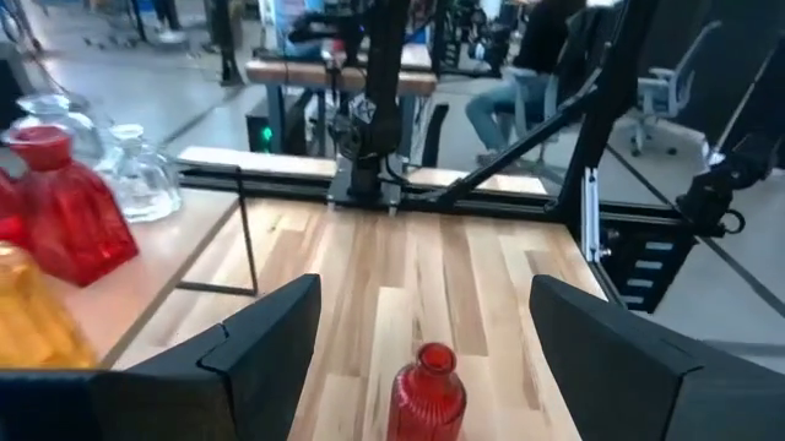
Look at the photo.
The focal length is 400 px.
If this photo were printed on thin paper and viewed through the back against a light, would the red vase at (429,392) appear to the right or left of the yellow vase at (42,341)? left
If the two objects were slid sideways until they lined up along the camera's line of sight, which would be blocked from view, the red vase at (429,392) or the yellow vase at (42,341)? the red vase
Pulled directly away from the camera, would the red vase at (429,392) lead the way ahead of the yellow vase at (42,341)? yes
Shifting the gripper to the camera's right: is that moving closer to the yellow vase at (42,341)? no
